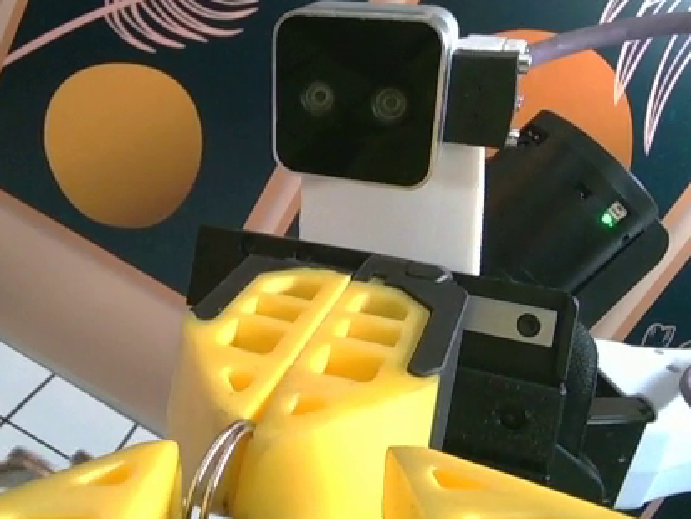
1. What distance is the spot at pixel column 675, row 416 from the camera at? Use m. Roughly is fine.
0.29 m
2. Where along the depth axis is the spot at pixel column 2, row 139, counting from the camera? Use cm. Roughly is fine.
68 cm
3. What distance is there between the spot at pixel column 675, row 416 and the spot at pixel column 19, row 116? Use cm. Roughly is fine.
66 cm
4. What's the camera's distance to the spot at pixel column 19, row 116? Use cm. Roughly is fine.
68 cm
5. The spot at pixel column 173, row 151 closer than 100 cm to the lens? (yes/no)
yes
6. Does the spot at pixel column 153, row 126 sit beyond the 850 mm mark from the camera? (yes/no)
no
